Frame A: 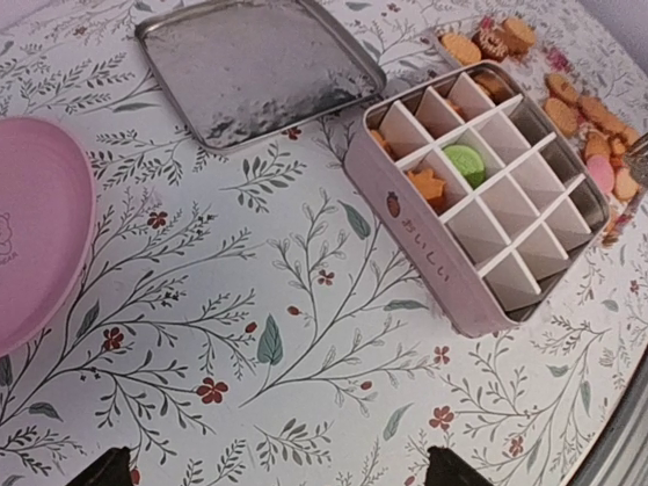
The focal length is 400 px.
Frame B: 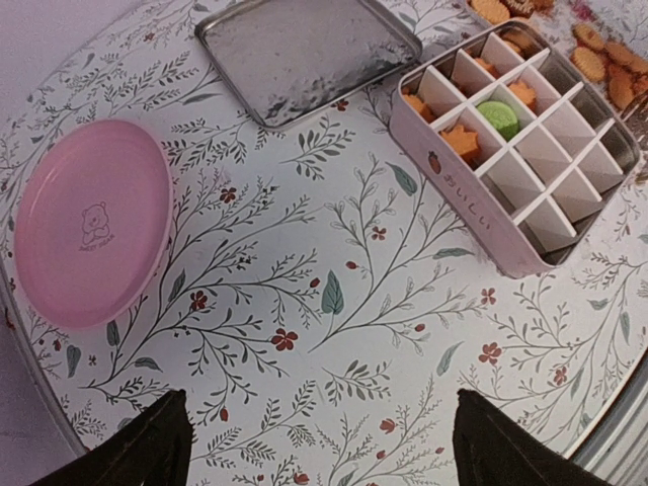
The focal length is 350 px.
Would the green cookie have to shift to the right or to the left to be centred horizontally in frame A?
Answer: left
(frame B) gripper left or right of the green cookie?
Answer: left
